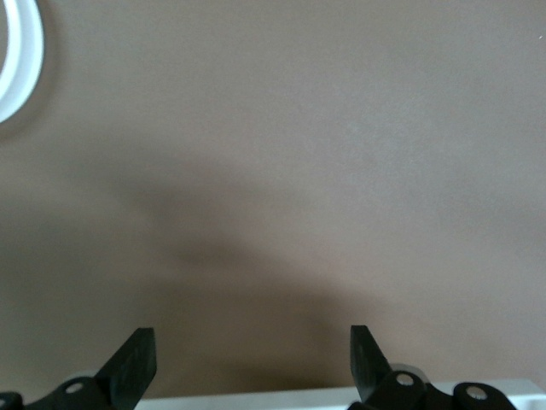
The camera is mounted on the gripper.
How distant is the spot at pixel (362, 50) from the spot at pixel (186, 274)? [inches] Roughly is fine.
9 in.

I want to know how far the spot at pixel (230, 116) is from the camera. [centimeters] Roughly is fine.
27 cm.

